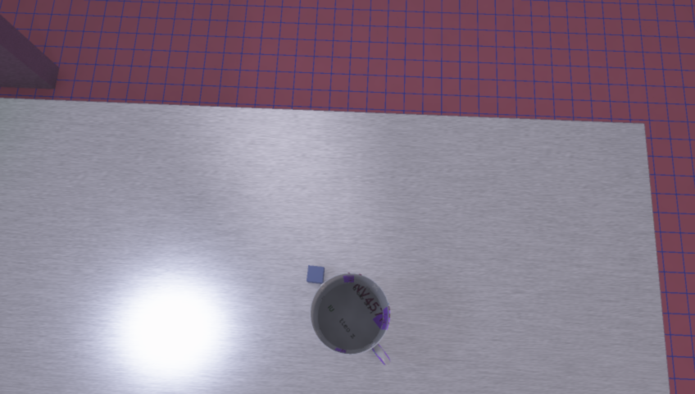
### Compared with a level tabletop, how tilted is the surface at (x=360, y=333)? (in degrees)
0

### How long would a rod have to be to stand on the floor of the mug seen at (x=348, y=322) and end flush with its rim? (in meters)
0.117

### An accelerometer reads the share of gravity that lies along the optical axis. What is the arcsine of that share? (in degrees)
76

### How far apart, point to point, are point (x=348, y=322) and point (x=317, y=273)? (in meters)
0.079

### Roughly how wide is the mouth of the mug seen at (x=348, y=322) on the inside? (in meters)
0.091

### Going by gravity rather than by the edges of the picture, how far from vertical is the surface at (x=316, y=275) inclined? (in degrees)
90

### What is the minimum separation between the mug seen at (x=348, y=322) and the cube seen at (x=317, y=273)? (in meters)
0.013

